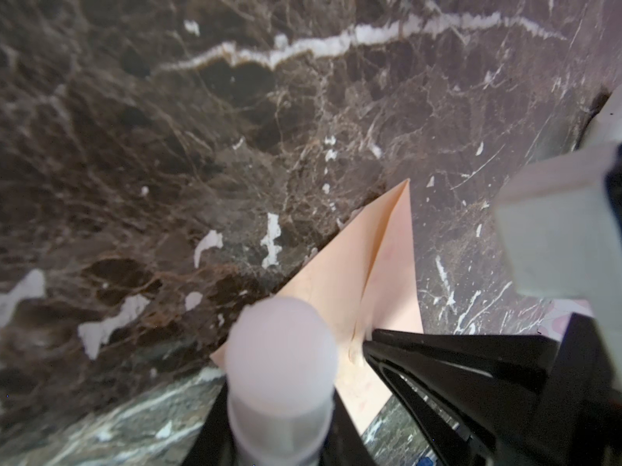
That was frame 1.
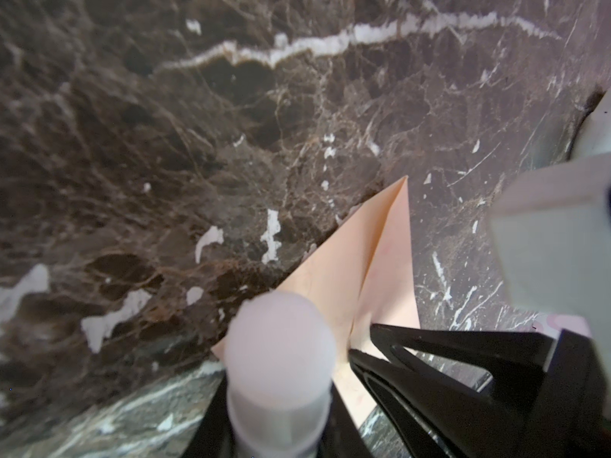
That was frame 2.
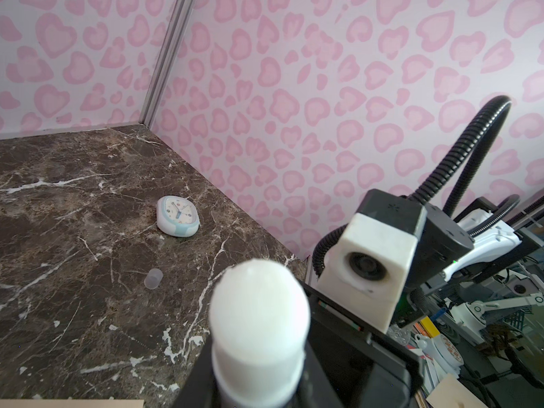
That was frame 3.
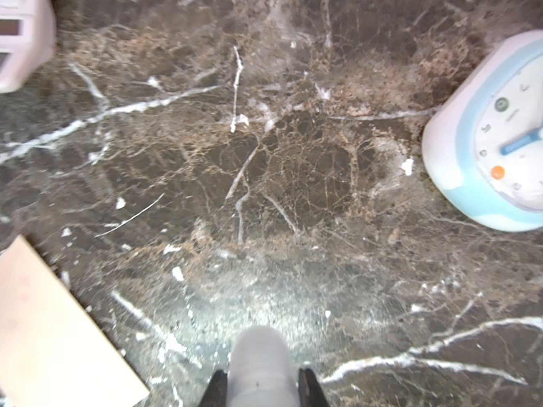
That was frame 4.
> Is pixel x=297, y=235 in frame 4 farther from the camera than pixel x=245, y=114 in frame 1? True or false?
true
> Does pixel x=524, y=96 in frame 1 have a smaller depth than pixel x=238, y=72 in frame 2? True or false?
false
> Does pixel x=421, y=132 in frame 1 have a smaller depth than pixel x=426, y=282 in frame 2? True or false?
true
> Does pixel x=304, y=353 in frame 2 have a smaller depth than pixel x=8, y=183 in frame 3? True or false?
true
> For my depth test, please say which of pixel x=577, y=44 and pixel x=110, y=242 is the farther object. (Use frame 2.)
pixel x=577, y=44
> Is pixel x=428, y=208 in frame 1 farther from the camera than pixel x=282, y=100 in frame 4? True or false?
false
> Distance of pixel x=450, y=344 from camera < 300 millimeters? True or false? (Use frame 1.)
true
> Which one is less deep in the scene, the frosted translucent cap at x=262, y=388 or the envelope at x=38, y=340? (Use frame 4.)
the frosted translucent cap
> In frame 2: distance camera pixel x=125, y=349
~74 millimeters
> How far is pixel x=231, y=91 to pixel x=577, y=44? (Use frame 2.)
~299 millimeters
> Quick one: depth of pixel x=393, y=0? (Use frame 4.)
~188 millimeters
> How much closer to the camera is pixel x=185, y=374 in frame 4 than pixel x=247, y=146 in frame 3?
511 millimeters
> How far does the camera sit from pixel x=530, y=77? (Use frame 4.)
~159 millimeters
